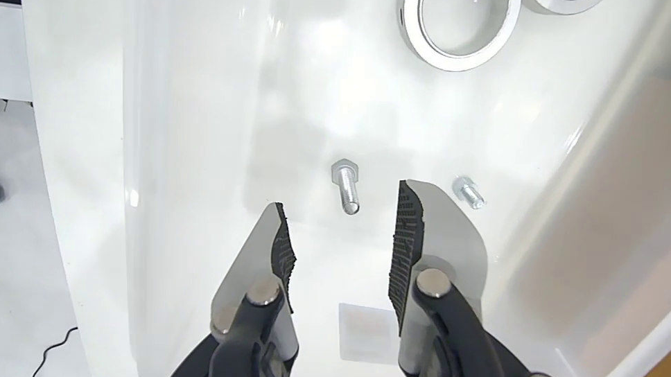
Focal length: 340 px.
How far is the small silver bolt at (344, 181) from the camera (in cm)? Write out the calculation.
Real size ≈ 2.8 cm
Edges: (344, 158), (346, 212)
Size in the image = √((346 − 344)² + (212 − 158)²) = 54 px
Depth = focal length × real size / size in the image = 340 × 2.8 / 54 = 17.6 cm
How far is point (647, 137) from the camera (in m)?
0.15
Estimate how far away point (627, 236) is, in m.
0.15
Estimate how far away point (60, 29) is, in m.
0.13
